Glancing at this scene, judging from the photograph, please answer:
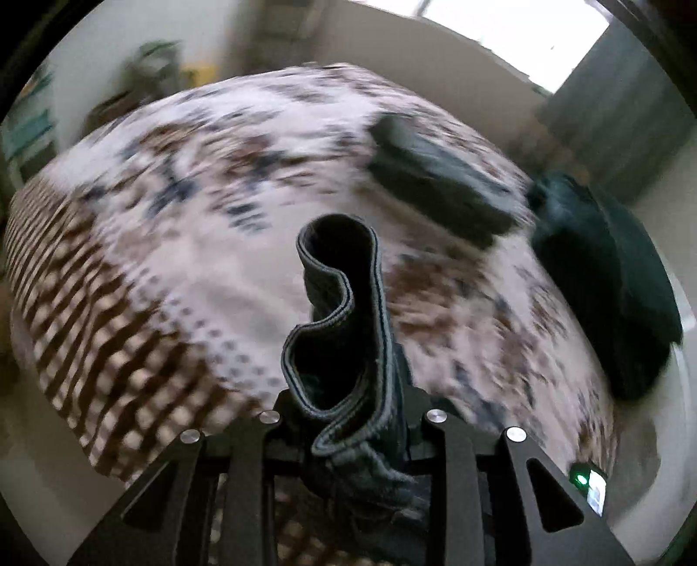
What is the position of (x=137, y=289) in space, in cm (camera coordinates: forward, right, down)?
(26.2, -27.4, -0.6)

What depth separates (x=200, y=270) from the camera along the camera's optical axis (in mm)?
317

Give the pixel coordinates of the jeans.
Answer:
(340,314)

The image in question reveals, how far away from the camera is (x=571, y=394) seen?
1.502 feet

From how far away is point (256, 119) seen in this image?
1.817ft

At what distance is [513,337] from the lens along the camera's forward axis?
0.46 meters

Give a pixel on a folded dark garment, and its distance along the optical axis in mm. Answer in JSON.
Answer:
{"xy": [436, 187], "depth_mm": 443}

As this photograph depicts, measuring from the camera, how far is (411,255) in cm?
46.2

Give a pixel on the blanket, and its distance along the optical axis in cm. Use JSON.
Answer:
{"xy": [196, 218], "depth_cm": 35.5}

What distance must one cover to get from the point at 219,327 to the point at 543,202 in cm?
117.7

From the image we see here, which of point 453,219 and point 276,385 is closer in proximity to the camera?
point 276,385

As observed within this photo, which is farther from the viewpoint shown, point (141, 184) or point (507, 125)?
point (507, 125)

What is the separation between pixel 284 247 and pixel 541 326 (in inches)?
23.57

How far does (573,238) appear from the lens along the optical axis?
60.3 cm

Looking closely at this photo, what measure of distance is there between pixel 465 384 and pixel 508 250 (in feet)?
1.49

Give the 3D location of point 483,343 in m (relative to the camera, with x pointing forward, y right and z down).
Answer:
(0.419, 0.229, 0.086)

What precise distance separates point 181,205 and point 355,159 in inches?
15.80

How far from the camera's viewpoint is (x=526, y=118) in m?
1.16

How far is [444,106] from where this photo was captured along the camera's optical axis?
1387 millimetres

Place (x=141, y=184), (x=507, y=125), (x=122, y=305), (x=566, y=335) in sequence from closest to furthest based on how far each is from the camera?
(x=122, y=305) → (x=141, y=184) → (x=566, y=335) → (x=507, y=125)
